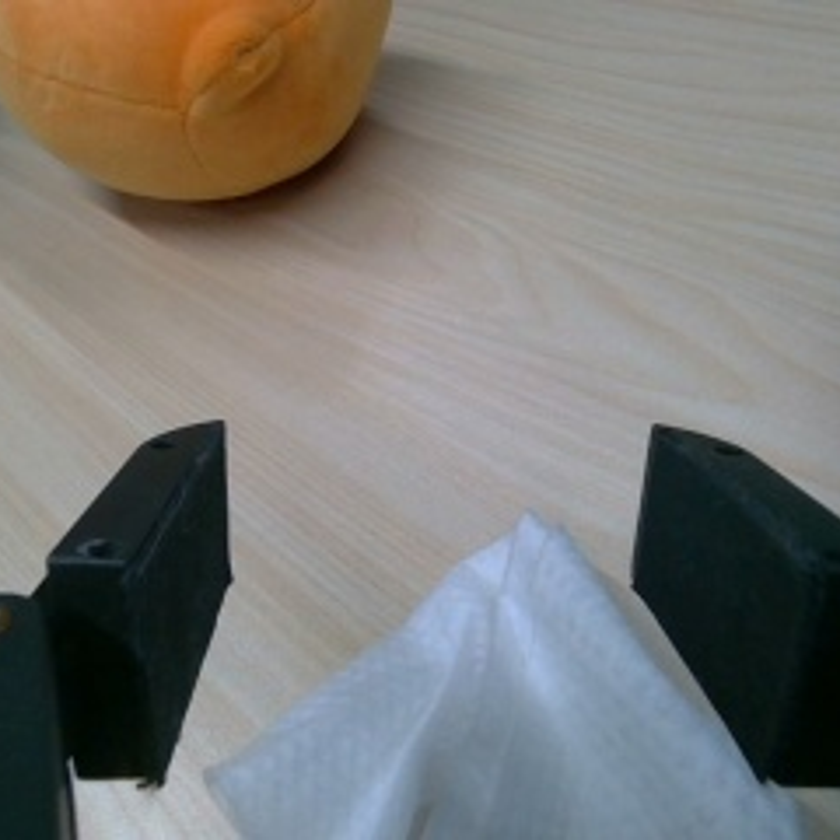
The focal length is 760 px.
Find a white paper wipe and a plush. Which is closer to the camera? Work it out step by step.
White paper wipe: at (502, 726), depth ≈ 12.7 cm
Plush: at (194, 96), depth ≈ 21.5 cm
Comparison: 12.7 < 21.5
Closer: white paper wipe
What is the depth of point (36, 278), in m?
0.276
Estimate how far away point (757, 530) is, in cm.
7.5
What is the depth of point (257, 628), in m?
0.170
